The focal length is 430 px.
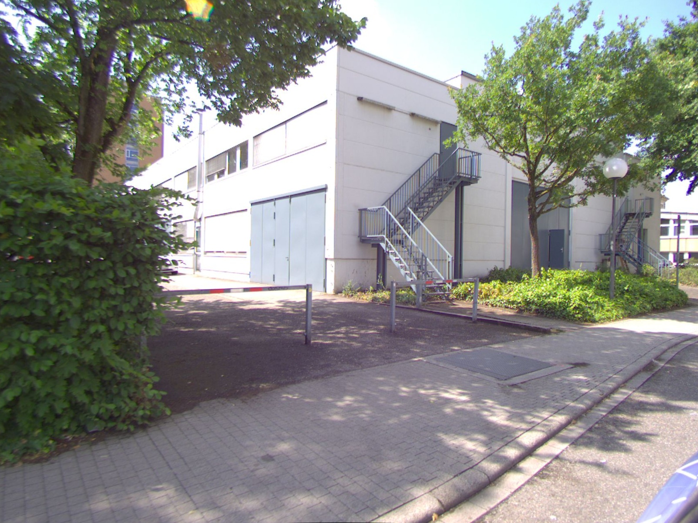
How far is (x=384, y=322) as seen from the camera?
887 cm

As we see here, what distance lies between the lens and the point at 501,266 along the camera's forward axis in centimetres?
1969

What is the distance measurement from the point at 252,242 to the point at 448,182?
854cm

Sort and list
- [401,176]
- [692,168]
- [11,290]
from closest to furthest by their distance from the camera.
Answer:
[11,290]
[401,176]
[692,168]

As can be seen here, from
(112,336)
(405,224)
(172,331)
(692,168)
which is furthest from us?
(692,168)

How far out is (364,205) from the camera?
14.6 meters

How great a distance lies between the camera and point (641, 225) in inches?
1017

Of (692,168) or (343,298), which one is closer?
(343,298)

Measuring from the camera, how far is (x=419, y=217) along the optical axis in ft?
44.5

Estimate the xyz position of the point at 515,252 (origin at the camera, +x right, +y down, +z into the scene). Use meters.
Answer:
(7.78, -0.40, 20.39)

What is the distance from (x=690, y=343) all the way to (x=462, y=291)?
5562 millimetres

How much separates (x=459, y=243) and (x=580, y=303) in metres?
6.83

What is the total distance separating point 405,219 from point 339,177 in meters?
2.49

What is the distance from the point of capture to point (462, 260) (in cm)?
1660

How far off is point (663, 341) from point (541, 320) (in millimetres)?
2273

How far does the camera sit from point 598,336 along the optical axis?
315 inches

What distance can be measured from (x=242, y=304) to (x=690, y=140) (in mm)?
26004

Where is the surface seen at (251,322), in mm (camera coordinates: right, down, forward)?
(-1869, 1115, 8268)

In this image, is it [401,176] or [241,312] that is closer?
[241,312]

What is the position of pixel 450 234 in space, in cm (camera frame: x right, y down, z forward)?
(406, -104, 1732)

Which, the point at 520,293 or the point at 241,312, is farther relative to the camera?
the point at 520,293

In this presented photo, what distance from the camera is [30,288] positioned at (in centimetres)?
310

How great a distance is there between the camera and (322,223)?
14.4 meters
